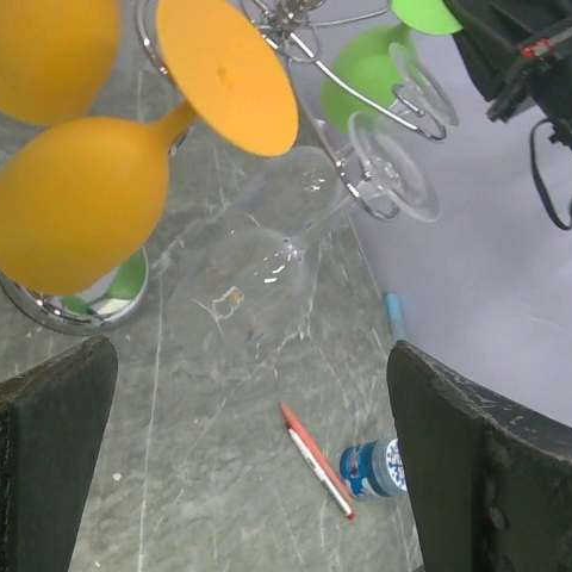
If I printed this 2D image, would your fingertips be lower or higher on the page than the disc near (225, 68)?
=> Lower
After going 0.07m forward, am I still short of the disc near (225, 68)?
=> Yes
